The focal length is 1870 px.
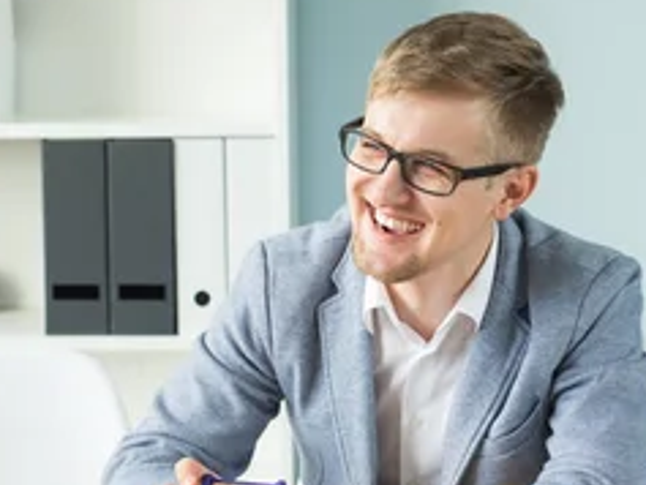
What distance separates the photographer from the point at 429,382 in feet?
6.94

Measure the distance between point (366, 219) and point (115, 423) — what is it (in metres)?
0.57

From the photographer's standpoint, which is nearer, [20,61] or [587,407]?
[587,407]

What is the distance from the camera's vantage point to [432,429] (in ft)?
6.92

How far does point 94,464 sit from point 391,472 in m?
0.48

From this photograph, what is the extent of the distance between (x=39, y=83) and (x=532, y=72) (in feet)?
4.41

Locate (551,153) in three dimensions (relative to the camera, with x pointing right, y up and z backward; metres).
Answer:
(0.40, 0.15, -3.24)

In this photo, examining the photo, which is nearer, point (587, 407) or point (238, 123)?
point (587, 407)

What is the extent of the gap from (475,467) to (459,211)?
28cm

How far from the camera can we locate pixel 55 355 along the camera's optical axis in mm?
2471

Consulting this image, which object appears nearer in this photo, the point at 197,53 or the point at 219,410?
the point at 219,410

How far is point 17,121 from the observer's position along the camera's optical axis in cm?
309

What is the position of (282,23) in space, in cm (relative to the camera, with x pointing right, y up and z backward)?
(-6, 34, -288)

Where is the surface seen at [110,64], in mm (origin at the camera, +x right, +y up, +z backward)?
(-361, 304, -3194)

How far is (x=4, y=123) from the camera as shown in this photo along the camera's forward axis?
2.96m

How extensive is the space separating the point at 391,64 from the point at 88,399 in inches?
27.1

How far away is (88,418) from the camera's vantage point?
244 centimetres

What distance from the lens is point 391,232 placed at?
2003 mm

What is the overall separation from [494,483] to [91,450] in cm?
62

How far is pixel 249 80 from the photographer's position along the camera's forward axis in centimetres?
319

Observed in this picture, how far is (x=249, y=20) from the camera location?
10.4 feet
